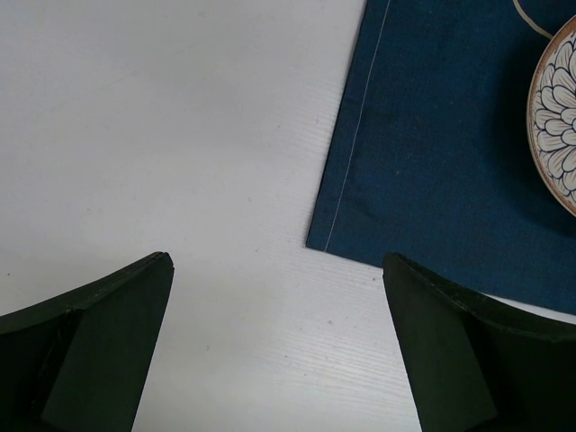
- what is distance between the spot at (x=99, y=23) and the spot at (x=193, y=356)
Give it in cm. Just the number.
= 30.0
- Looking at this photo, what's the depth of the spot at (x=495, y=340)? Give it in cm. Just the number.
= 7.0
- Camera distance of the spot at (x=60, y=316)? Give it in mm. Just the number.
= 80
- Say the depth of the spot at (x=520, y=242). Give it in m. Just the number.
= 0.330
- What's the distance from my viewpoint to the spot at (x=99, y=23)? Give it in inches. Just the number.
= 11.6
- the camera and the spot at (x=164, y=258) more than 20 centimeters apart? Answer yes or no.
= no
